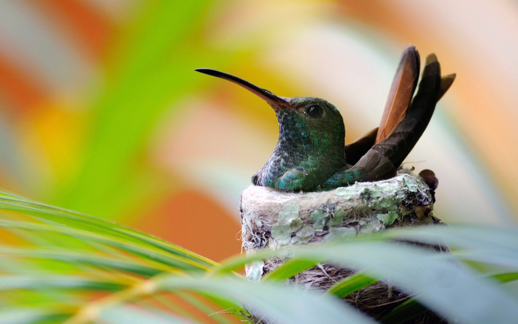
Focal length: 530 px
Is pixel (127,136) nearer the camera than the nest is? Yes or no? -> no
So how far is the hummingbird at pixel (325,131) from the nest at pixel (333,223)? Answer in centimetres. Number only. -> 2.6
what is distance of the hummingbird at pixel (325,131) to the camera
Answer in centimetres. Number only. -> 11.7
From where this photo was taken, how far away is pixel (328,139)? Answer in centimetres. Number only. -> 11.7
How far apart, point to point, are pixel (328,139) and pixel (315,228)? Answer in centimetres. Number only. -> 2.6
